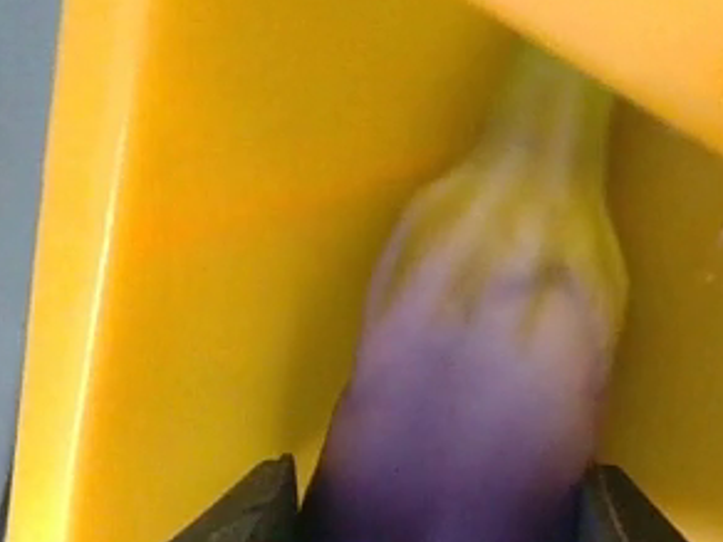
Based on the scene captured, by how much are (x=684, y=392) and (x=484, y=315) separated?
38mm

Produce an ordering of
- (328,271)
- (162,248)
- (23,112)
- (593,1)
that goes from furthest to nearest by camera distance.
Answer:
(23,112) > (328,271) > (162,248) > (593,1)

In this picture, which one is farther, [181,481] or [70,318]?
[181,481]

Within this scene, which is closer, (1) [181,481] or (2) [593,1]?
(2) [593,1]

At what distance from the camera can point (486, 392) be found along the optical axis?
116 mm

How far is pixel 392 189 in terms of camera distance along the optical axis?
120 millimetres

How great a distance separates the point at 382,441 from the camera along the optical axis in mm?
119

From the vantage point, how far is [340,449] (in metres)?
0.123

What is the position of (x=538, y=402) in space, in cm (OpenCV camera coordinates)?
(2.0, 1.4, 11.6)

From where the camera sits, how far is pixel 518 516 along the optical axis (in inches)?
4.64

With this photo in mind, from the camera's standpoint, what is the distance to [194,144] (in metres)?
0.094

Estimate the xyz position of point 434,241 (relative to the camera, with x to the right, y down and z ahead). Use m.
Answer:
(0.008, -0.003, 0.119)

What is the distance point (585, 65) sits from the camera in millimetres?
66

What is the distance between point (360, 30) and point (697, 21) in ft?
0.150

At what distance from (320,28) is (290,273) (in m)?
0.029

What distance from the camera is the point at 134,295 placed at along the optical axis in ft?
0.327

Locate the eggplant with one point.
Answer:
[446, 404]
